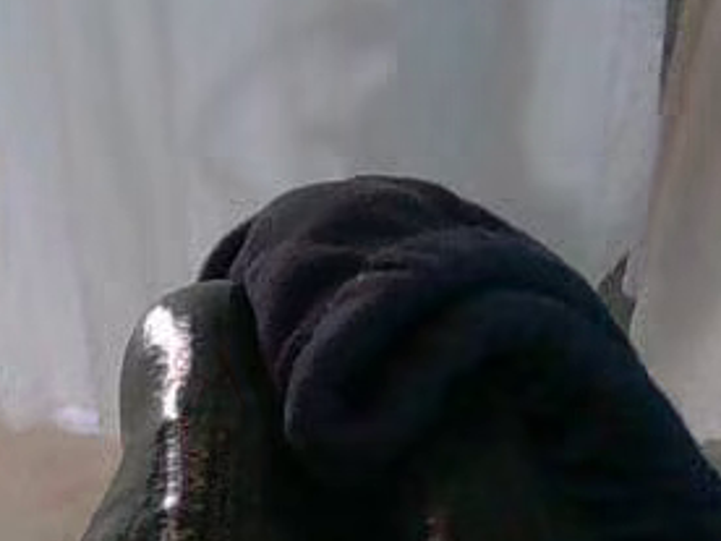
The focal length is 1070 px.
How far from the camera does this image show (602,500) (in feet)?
0.271

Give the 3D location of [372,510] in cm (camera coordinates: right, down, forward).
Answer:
(0.1, 1.6, 7.0)

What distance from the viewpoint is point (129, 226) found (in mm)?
508

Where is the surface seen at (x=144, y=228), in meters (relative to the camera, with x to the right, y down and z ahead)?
(-0.105, -0.020, 0.507)

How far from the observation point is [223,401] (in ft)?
0.239

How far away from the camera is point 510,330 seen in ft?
0.245

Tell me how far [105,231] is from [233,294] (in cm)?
44.4

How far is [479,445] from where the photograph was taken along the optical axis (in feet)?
0.232

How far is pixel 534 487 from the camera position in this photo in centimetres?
7.0

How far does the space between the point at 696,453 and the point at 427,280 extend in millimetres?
28

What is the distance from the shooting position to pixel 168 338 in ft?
0.268

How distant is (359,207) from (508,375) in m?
0.020

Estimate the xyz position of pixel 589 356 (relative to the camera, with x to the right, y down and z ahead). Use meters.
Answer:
(0.016, 0.006, 0.079)

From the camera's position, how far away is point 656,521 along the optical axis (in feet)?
0.278

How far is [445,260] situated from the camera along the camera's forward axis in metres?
0.076
